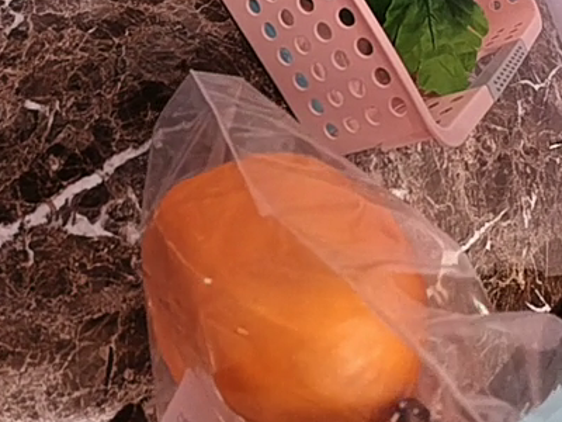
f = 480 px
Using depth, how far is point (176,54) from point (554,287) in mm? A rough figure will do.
That's roughly 418 mm.
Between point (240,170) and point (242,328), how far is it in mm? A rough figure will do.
Somewhere around 40 mm.
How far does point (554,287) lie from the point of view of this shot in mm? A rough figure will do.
Roughly 430 mm from the viewpoint.
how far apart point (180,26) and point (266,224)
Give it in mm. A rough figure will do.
Straight line: 162 mm.
